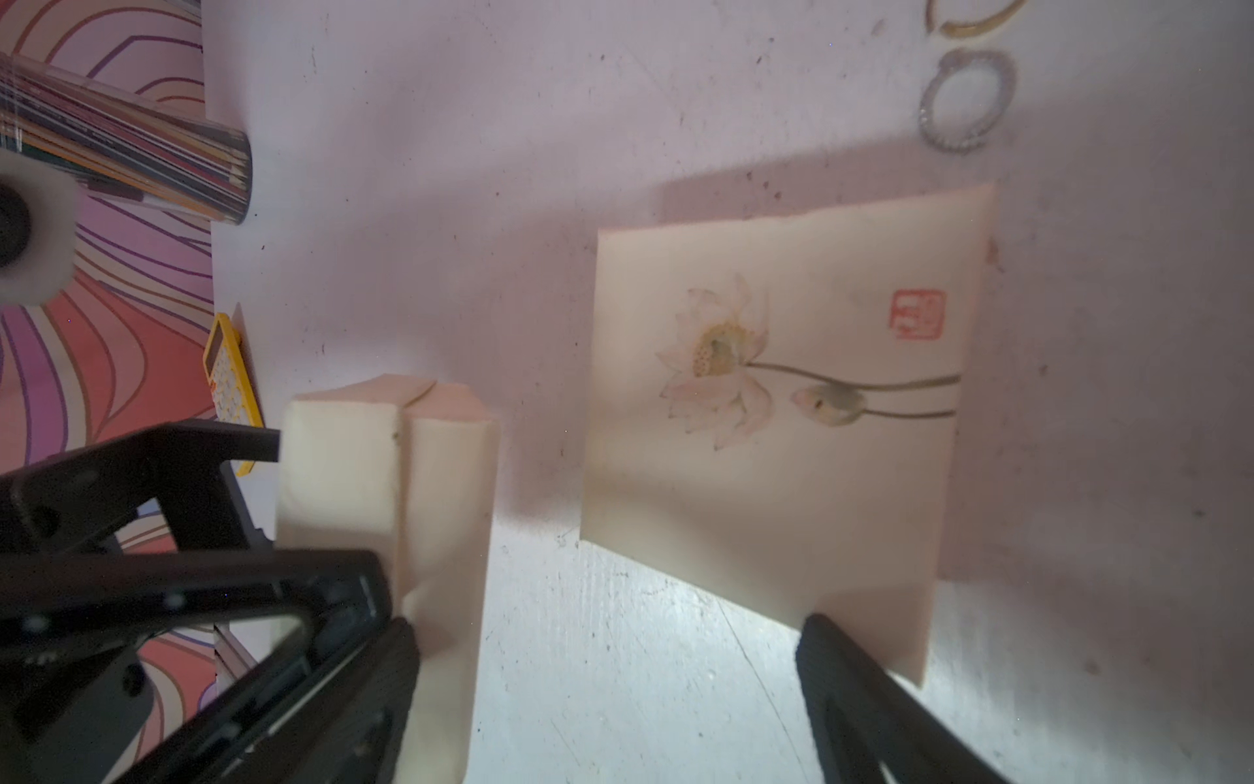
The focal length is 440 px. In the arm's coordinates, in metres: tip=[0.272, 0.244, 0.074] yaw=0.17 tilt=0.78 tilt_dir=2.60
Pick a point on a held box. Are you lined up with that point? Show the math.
Held box: pixel (387, 474)
Spot straight below the gripper: (731, 554)
Offset right in the image: about -0.040 m
Offset up in the image: about 0.033 m
Image right, in the arm's axes = (cos(yaw), sin(yaw)) = (cos(0.17), sin(0.17)) = (0.986, 0.169)
Image up, in the arm's axes = (-sin(yaw), cos(yaw)) = (-0.169, 0.986)
Move = offset right * image right + offset up * image up = -0.040 * (0.986, 0.169) + 0.033 * (-0.169, 0.986) = (-0.045, 0.026) m
New position = tip + move = (0.272, 0.244) + (-0.045, 0.026) = (0.227, 0.270) m
Distance to move = sqrt((-0.045)^2 + 0.026^2) = 0.052 m
Lined up (within 0.02 m)? 0.052 >= 0.02, so no
